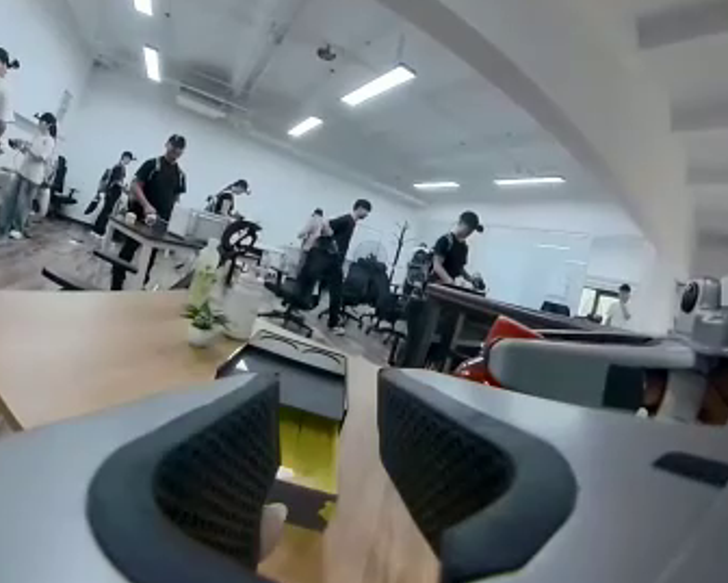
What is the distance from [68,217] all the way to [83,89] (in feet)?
7.51

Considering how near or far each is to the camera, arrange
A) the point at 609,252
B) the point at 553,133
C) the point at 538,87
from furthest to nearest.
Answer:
the point at 609,252 → the point at 553,133 → the point at 538,87

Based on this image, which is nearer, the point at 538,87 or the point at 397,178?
the point at 538,87

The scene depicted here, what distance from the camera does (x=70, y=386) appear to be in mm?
364

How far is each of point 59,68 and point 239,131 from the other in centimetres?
318.6

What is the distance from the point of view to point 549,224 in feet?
18.76

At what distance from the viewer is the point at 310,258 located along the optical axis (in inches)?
133.51

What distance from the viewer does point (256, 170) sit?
5.48 metres

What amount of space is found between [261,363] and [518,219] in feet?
21.51

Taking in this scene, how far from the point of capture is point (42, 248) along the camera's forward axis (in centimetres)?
268.5

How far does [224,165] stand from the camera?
5.23 meters

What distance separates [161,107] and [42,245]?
3.30m

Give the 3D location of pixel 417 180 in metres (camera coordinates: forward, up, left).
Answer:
(6.365, 2.211, -1.114)

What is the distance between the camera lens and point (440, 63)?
10.981ft

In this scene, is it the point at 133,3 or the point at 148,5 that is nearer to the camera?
the point at 148,5

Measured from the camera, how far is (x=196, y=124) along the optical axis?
4.84 metres

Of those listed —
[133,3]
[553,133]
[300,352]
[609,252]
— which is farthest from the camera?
[609,252]

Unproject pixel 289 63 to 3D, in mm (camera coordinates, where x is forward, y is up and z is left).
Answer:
(4028, 3379, 1087)

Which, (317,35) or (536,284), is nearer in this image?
(317,35)

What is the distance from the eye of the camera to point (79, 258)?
2965mm

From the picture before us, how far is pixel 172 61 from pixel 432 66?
4422 millimetres

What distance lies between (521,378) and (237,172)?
609.6 centimetres

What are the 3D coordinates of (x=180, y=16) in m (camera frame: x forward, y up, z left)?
(2.868, 3.485, 2.366)
